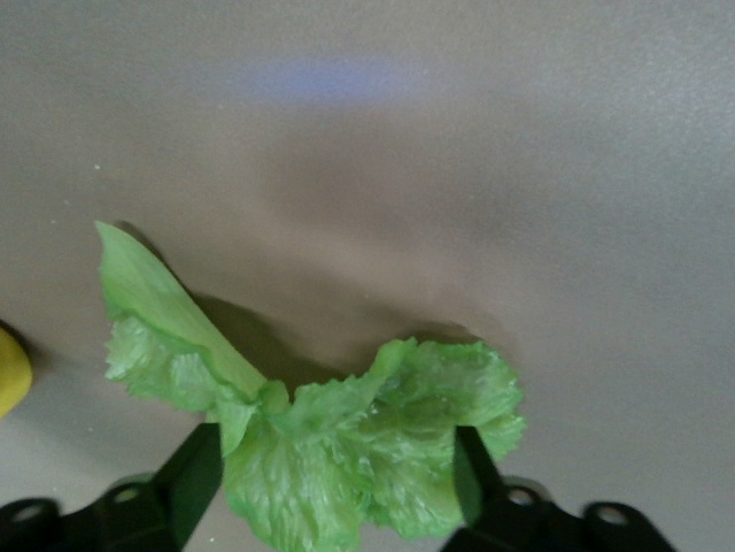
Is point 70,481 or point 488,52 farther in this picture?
point 70,481

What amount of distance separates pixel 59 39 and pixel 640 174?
16.0cm

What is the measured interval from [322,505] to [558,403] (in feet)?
0.321

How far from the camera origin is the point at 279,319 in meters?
0.152

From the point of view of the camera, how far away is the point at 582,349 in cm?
15.0

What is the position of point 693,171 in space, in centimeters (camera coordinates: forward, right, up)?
(12.1, 8.8, 2.9)

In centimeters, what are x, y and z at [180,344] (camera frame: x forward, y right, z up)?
(14.3, -6.1, -2.1)

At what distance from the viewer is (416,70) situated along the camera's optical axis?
0.372ft

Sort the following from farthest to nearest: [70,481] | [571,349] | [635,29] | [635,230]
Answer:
[70,481]
[571,349]
[635,230]
[635,29]

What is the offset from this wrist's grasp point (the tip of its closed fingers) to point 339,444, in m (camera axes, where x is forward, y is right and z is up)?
(0.004, -0.001, -0.003)

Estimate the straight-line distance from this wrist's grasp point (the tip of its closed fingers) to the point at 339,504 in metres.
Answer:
0.032

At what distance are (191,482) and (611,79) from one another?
157mm

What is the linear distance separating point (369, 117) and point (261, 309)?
72mm

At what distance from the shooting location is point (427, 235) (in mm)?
134

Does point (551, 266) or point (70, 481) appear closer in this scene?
point (551, 266)

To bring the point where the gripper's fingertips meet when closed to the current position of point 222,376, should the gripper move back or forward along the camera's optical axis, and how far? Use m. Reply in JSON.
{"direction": "back", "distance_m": 0.020}

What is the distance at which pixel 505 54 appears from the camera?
110 mm

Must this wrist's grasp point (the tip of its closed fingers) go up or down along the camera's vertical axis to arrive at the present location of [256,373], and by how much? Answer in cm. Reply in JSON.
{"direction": "up", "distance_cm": 2.8}

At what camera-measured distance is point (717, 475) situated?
0.175 metres

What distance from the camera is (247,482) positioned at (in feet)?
0.553

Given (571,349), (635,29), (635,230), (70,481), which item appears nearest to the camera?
(635,29)

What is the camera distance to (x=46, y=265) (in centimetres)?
14.9

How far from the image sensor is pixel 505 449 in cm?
16.6

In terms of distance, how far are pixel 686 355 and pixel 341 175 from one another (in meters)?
0.130

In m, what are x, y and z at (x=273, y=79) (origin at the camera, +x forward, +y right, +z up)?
(0.116, -0.025, 0.052)

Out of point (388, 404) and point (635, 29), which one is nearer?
point (635, 29)
